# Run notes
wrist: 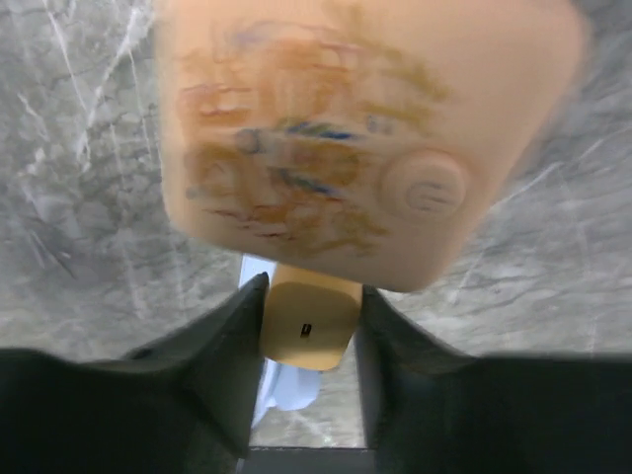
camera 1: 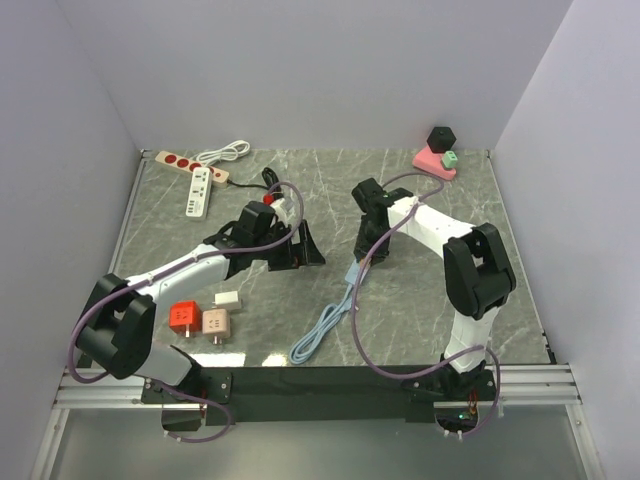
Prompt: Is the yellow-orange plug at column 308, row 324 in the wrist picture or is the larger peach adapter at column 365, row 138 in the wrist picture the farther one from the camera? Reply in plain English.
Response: Between the larger peach adapter at column 365, row 138 in the wrist picture and the yellow-orange plug at column 308, row 324 in the wrist picture, the one that lies farther from the camera is the yellow-orange plug.

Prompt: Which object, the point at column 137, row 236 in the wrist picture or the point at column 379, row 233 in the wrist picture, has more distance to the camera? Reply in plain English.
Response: As for the point at column 137, row 236 in the wrist picture and the point at column 379, row 233 in the wrist picture, the farther away is the point at column 137, row 236 in the wrist picture.

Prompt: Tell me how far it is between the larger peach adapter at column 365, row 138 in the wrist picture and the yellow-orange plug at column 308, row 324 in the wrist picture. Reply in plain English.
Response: The estimated distance from the yellow-orange plug at column 308, row 324 in the wrist picture to the larger peach adapter at column 365, row 138 in the wrist picture is 6.7 centimeters.

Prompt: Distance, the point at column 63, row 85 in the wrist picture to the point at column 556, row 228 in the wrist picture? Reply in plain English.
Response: The distance separating the point at column 63, row 85 in the wrist picture and the point at column 556, row 228 in the wrist picture is roughly 21.1 centimeters.

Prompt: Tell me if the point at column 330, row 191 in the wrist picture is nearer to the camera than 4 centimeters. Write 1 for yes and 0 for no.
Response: 0

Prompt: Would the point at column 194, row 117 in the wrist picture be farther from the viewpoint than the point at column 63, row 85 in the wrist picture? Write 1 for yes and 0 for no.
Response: 0

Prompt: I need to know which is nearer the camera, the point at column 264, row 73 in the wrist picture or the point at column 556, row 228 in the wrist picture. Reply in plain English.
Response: Comparing the point at column 264, row 73 in the wrist picture with the point at column 556, row 228 in the wrist picture, the nearer to the camera is the point at column 264, row 73 in the wrist picture.

